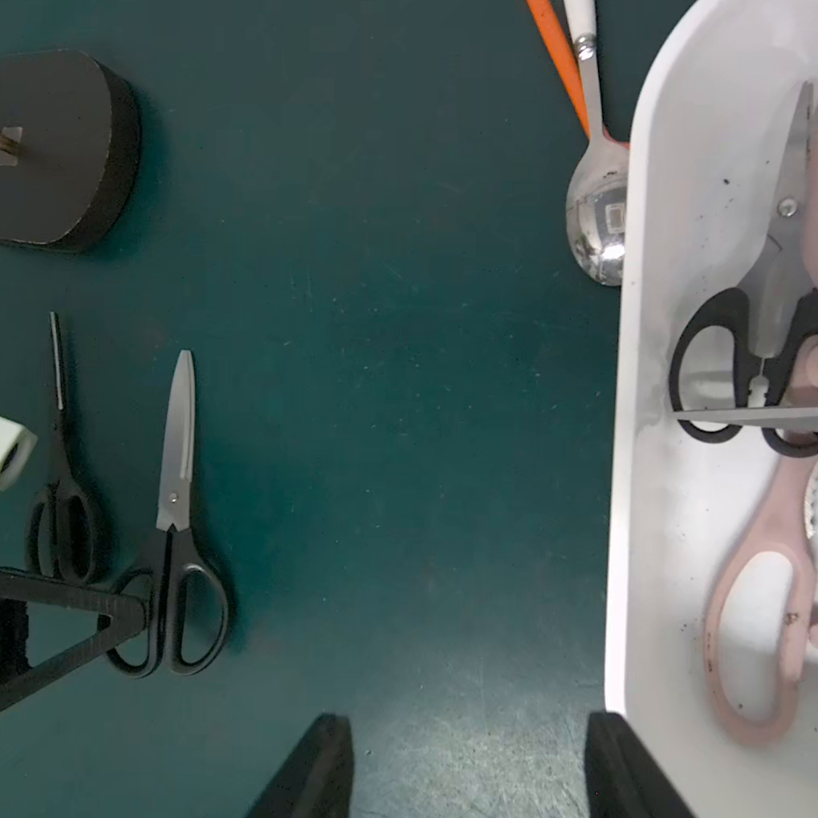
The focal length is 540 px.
Operator: Along the approach axis only, how far from the fingertips to the black-handled scissors at (x=771, y=311)? Roughly is fine. Say it as you would aloud.
Robot: Thirteen centimetres.
Operator: Is the target, the black-handled scissors at (x=771, y=311), left or right of where the fingers are?
Robot: Right.
